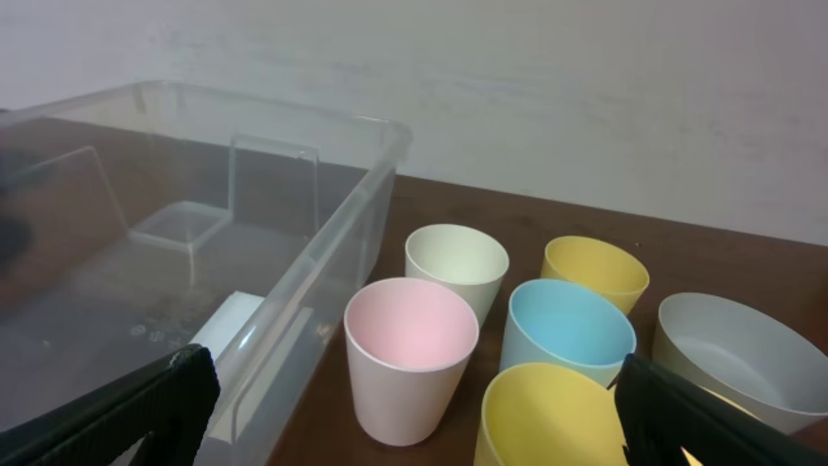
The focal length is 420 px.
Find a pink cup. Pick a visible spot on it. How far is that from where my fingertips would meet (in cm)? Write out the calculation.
Where the fingertips would meet: pixel (409, 385), depth ≈ 9.5 cm
Pink cup: pixel (412, 330), depth ≈ 28.4 cm
Ahead = object depth - fingertip depth = 28.4 - 9.5 = 18.9 cm
Right of the fingertips ≈ 0.1 cm
Down from the fingertips ≈ 3.2 cm
Straight-line distance = √(ahead² + right² + down²) = √(18.9² + 0.1² + 3.2²) = 19.2 cm
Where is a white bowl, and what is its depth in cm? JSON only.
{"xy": [722, 344], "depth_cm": 36.6}
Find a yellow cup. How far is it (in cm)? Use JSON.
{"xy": [585, 260], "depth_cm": 35.1}
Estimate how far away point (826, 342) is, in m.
0.405
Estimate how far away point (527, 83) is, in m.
0.545
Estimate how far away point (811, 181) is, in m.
0.550
